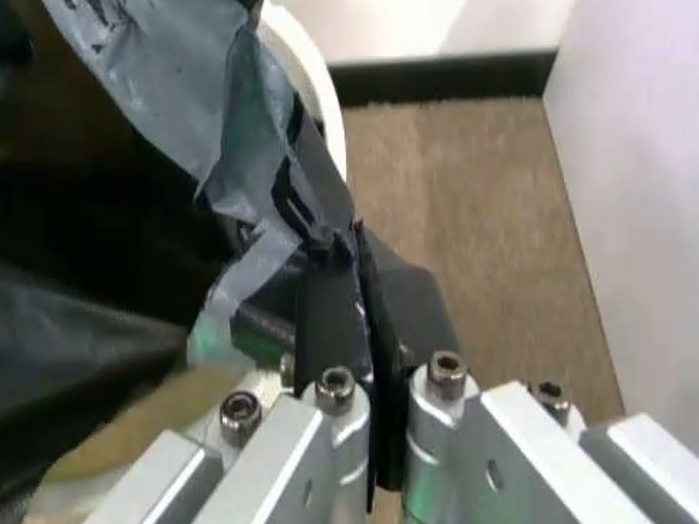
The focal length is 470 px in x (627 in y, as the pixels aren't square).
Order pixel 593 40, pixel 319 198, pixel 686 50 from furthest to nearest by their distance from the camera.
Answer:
pixel 593 40 → pixel 686 50 → pixel 319 198

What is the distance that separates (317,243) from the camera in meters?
0.124

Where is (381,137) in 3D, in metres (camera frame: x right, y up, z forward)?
(0.037, 0.114, 0.572)

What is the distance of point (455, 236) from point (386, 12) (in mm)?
198

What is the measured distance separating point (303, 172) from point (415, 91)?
476 millimetres

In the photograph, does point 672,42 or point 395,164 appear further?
point 395,164

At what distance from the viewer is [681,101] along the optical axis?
365 mm

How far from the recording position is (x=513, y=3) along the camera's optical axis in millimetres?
497

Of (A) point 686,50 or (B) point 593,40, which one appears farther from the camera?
(B) point 593,40

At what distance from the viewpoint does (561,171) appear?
553mm

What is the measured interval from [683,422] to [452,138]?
0.311 meters

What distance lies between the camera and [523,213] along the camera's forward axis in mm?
544

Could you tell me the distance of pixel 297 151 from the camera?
120mm

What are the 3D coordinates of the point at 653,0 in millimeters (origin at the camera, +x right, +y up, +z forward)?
(242, 157, 390)

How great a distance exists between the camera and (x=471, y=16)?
504 mm

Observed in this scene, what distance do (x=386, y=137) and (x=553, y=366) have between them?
0.264 meters

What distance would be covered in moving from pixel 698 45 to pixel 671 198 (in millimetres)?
84

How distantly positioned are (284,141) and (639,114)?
1.306ft

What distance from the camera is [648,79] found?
400mm

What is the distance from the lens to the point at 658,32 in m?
0.387

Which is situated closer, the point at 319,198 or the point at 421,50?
the point at 319,198

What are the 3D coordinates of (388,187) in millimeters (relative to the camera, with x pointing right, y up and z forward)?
(44, 65, 551)

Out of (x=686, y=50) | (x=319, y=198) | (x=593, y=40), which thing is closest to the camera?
(x=319, y=198)
